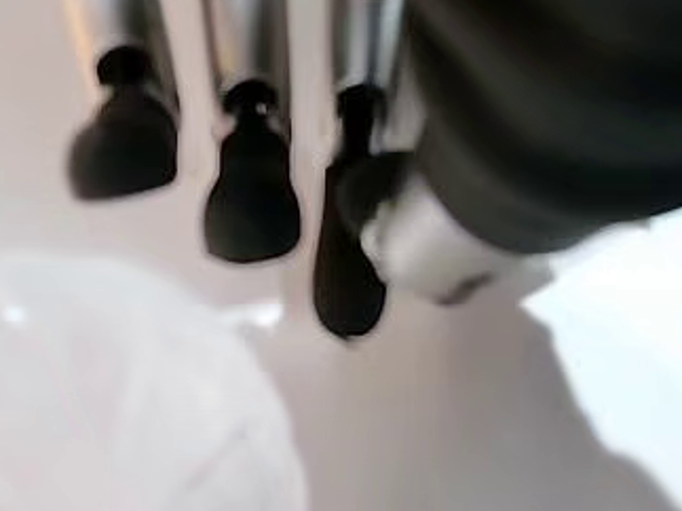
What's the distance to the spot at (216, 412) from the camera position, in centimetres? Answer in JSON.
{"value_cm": 15.5}
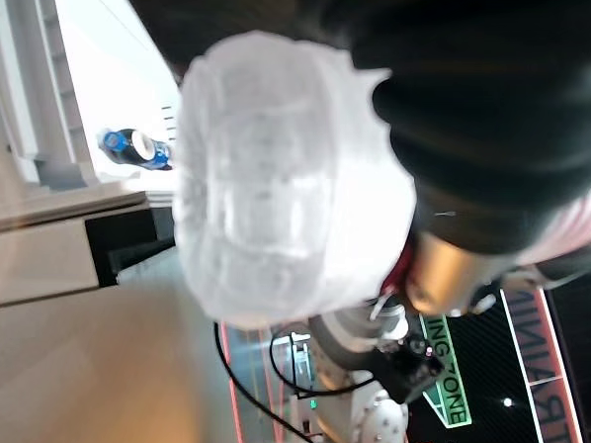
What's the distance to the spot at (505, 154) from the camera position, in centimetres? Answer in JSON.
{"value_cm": 4.8}
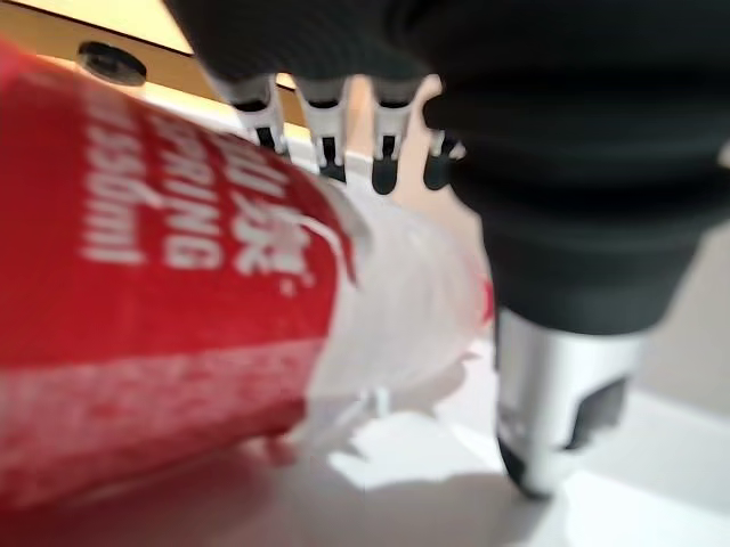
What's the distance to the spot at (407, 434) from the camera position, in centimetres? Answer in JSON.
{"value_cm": 9.1}
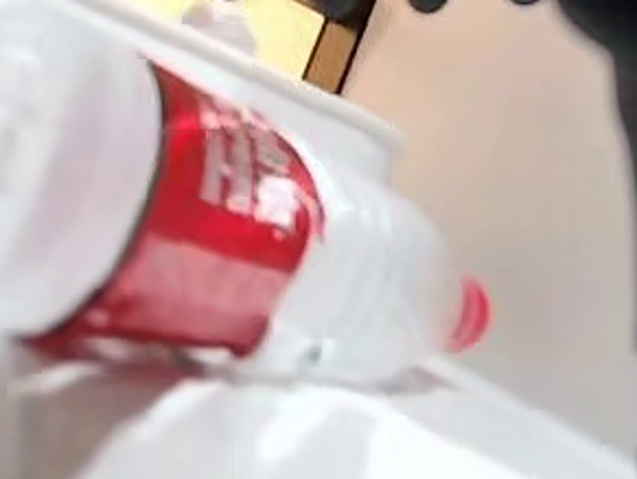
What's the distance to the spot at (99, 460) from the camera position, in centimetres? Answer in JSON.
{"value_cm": 11.2}
